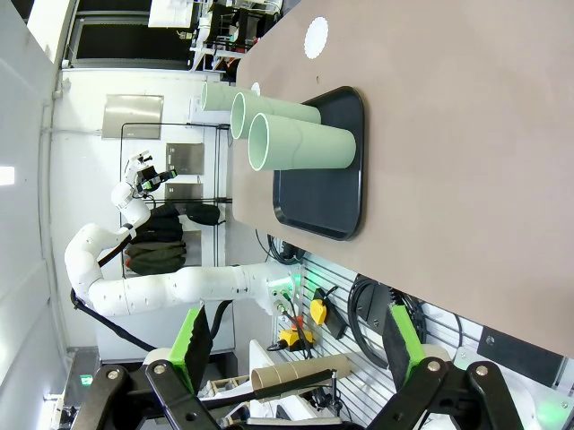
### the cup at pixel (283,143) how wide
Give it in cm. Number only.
7.3

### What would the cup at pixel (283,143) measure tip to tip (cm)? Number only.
17.1

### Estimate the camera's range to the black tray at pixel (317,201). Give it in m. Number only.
0.633

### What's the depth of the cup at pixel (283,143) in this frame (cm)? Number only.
44.8

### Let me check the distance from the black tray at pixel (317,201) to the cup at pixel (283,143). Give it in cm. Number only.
20.7

